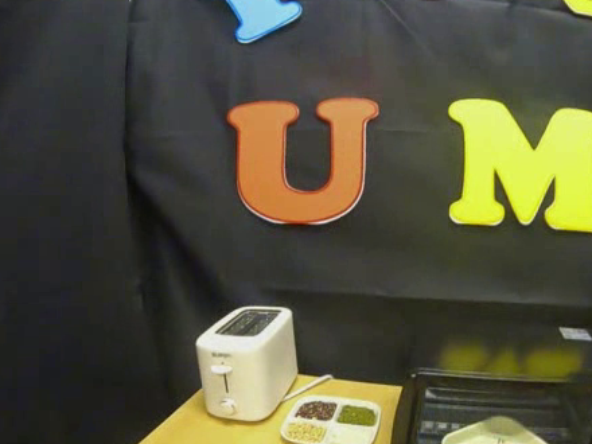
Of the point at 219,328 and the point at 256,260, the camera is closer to the point at 219,328.
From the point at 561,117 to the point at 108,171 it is 34.8 in.
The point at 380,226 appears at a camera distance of 31.4 in.
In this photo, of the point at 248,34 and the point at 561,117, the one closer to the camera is the point at 561,117.
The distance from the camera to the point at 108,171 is 31.1 in.
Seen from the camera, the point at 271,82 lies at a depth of 33.7 in.
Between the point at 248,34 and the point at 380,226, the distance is 21.6 in.
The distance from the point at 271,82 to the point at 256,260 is 16.5 in.
